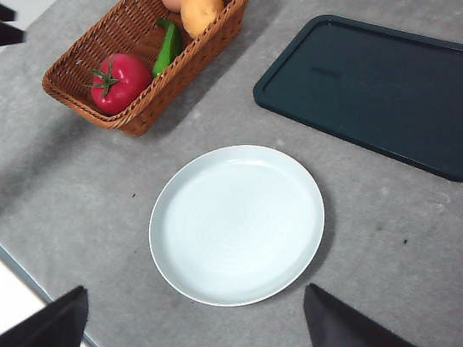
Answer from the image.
the white plate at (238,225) depth along approach from the gripper tips - 26.8 centimeters
the white plate left/right of gripper - Right
